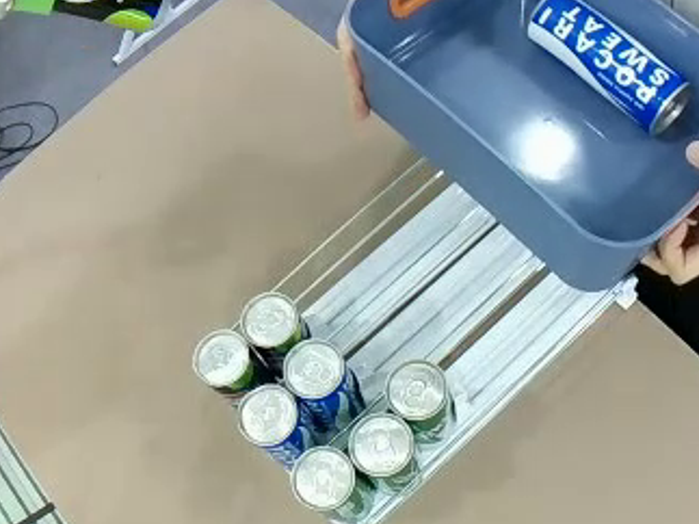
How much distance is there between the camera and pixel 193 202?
89.5 centimetres

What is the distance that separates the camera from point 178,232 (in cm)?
88.0

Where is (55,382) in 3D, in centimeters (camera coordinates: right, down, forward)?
(-33.3, 13.0, 82.9)

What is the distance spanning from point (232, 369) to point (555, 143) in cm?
33.1

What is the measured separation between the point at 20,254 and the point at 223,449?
0.371 metres

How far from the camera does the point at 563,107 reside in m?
0.625

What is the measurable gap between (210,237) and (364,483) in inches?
13.93

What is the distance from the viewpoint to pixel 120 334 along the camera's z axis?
0.840m

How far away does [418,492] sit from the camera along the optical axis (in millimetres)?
720

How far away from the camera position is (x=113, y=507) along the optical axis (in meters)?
0.760

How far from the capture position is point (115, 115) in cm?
96.8

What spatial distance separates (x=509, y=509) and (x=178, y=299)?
0.418 m

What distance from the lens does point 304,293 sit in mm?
824

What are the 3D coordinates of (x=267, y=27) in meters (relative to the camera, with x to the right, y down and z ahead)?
(-0.108, -0.309, 0.989)

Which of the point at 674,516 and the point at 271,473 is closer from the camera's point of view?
the point at 674,516

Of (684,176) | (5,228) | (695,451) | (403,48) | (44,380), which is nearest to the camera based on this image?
(684,176)

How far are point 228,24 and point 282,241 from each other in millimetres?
341

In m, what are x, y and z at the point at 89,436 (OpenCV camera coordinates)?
(-0.282, 0.184, 0.797)

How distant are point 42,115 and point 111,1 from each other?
188.0 cm

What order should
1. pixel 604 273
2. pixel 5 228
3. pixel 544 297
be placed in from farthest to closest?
1. pixel 5 228
2. pixel 544 297
3. pixel 604 273

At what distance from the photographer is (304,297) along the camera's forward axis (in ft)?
2.697

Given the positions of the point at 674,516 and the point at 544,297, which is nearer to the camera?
the point at 674,516

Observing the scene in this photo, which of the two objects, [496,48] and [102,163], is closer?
[496,48]
